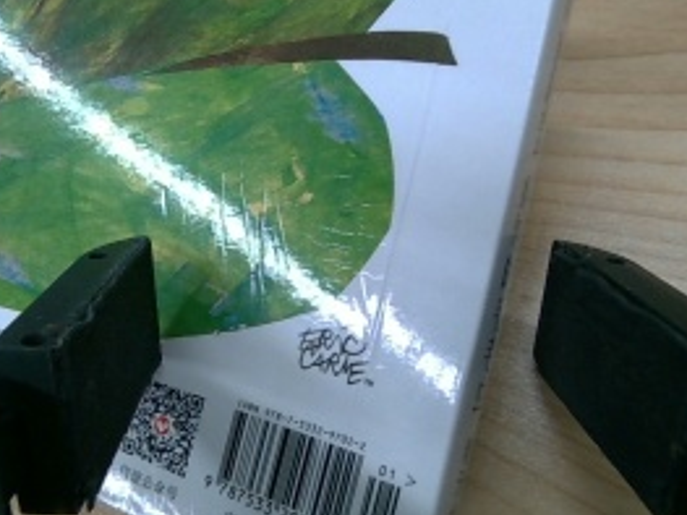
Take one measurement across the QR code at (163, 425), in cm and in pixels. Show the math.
Actual span ≈ 1.2 cm
Edges: (152, 461), (175, 391)
Apparent span = √((175 − 152)² + (461 − 391)²) = 74 px
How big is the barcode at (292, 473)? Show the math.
Actual span ≈ 2.0 cm
Edges: (224, 447), (351, 496)
Apparent span = √((351 − 224)² + (496 − 447)²) = 136 px
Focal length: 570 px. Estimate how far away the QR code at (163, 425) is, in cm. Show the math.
Depth = focal length × actual span ÷ apparent span = 570 × 1.2 ÷ 74 = 9.2 cm
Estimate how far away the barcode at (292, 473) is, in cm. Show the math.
Depth = focal length × actual span ÷ apparent span = 570 × 2.0 ÷ 136 = 8.4 cm
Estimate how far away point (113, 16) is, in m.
0.101
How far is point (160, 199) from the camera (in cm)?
9.7
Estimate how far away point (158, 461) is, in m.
0.090
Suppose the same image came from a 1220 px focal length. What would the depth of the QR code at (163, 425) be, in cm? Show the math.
Depth = focal length × actual span ÷ apparent span = 1220 × 1.2 ÷ 74 = 19.8 cm
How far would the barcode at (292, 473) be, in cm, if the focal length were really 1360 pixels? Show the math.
Depth = focal length × actual span ÷ apparent span = 1360 × 2.0 ÷ 136 = 20.0 cm
